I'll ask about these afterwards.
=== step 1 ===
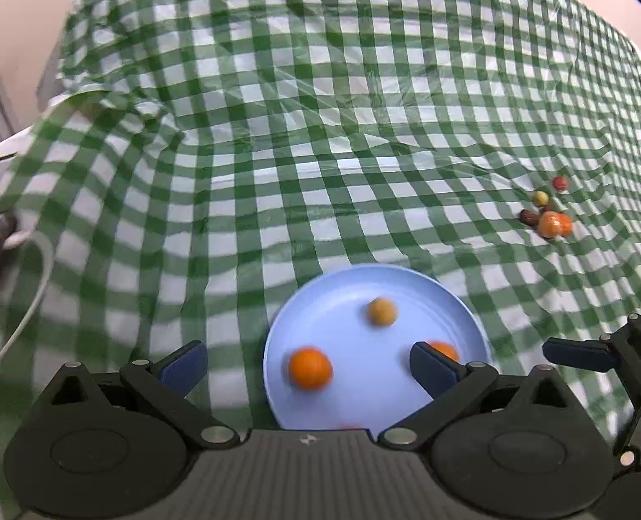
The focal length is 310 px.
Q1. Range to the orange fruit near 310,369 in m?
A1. 0.234 meters

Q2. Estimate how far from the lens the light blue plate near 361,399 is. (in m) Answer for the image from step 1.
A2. 0.244 meters

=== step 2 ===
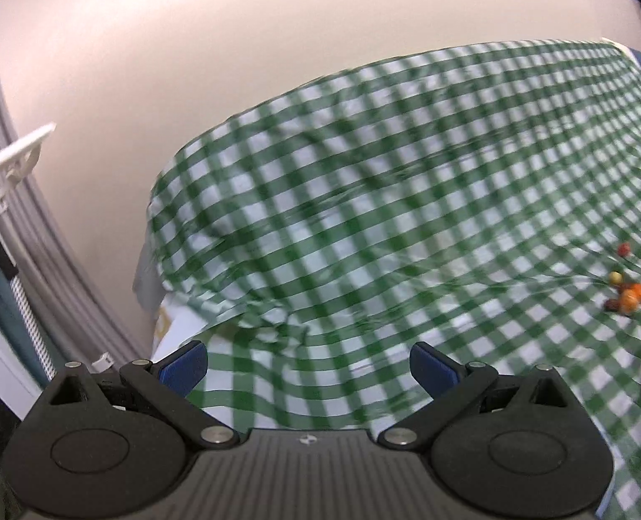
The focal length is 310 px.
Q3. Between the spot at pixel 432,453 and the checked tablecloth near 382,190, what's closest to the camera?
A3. the spot at pixel 432,453

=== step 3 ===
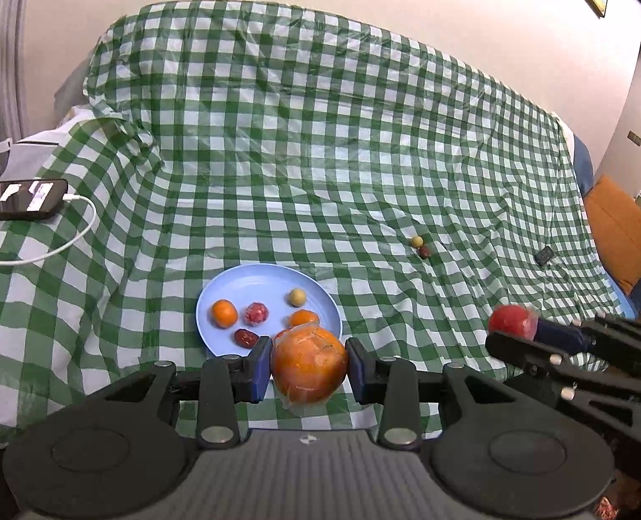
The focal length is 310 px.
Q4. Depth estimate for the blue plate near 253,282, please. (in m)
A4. 0.472 meters

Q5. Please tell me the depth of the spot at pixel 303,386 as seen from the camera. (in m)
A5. 0.115 meters

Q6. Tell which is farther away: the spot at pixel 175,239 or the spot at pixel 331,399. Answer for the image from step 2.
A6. the spot at pixel 175,239

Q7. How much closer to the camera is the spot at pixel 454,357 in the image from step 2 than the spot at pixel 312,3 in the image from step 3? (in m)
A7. 0.200 meters

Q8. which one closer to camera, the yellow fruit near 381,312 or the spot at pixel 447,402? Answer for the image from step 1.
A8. the spot at pixel 447,402

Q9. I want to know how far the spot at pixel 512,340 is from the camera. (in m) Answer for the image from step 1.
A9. 0.273 meters

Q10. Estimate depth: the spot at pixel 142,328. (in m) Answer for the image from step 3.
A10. 0.358 meters

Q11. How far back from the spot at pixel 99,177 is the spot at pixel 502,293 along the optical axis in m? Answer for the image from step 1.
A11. 0.044 meters

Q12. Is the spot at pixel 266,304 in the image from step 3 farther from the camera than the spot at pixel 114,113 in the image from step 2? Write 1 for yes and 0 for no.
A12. 0

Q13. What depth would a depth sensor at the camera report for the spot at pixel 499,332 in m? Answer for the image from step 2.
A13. 0.433 meters

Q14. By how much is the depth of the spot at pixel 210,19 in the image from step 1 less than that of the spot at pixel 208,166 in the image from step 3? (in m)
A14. 0.282 meters

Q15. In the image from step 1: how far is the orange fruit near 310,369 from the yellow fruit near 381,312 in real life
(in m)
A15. 0.090 meters

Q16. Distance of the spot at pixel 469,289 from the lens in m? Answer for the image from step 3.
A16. 0.598 meters

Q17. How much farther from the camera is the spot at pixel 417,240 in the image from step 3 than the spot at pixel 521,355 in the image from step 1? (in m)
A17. 0.412 meters

